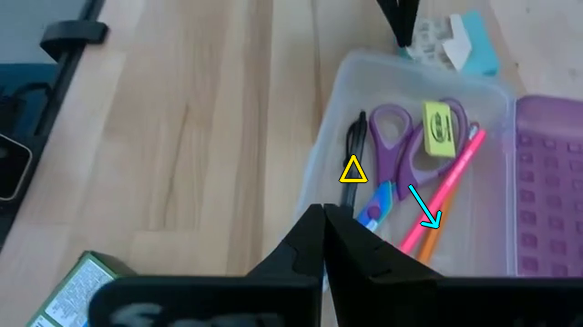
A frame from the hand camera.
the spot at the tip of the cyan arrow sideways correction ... 3 inches to the right
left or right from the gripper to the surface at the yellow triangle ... right
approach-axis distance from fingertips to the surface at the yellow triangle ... 4 inches
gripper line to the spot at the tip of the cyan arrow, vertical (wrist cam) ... 2 inches down
